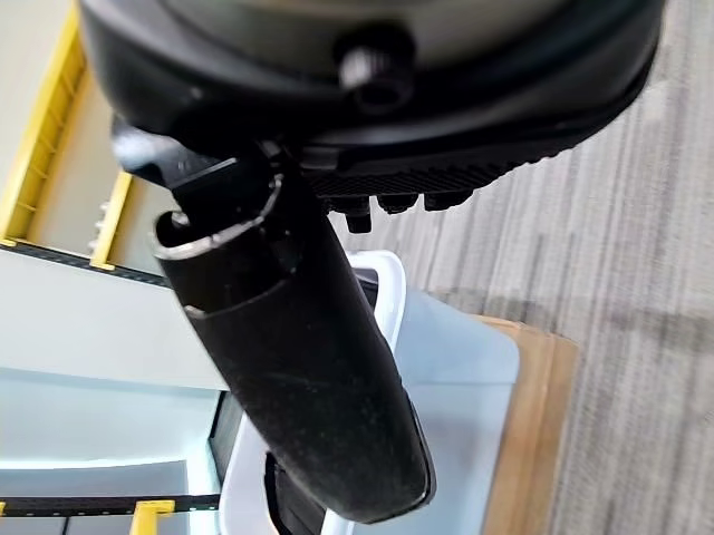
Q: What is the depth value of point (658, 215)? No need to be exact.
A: 56 centimetres
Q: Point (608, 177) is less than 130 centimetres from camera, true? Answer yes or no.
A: yes
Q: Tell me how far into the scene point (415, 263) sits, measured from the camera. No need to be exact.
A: 108 centimetres
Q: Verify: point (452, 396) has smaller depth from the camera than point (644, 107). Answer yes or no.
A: yes
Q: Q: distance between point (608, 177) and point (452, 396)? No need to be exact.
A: 53 centimetres
